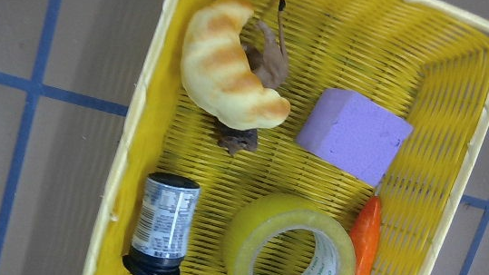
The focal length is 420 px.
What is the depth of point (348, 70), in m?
0.393
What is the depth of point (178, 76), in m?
0.357
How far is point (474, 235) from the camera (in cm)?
45.2
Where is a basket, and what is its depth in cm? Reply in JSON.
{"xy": [363, 34], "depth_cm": 38.9}
